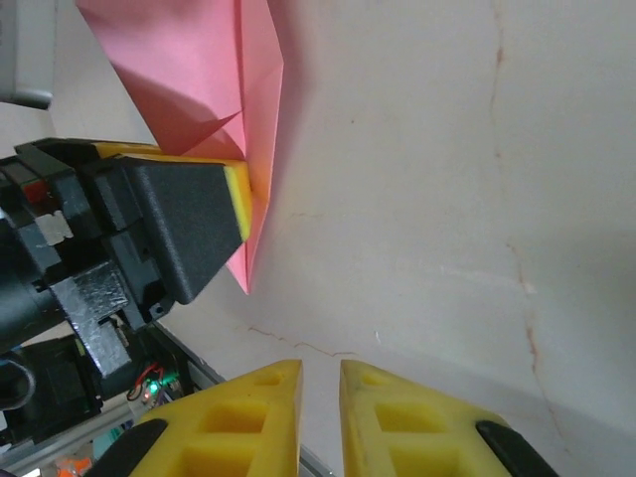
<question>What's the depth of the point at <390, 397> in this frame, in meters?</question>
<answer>Around 0.072 m.</answer>
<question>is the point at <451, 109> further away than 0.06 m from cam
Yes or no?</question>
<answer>yes</answer>
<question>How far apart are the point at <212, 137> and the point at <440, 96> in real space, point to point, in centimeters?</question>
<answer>Estimated: 9.3 cm.</answer>
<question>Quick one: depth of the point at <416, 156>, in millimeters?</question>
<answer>Estimated at 118 mm.</answer>
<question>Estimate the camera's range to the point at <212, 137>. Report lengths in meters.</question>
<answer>The point at <212, 137> sits about 0.160 m away.</answer>
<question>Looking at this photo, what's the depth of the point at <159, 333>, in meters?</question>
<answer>Looks like 0.411 m.</answer>
